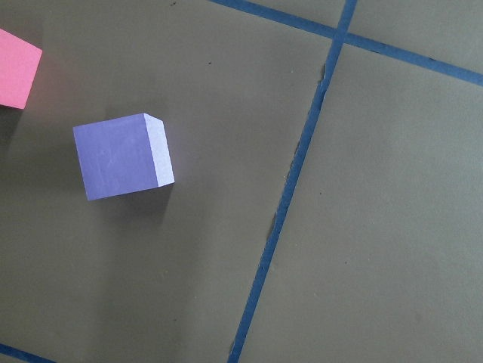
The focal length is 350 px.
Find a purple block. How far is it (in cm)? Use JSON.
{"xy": [123, 151], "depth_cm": 27.9}
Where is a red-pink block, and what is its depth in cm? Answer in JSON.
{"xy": [19, 56], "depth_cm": 30.8}
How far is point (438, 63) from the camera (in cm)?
32.4
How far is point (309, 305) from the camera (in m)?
0.343
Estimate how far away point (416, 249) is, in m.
0.337
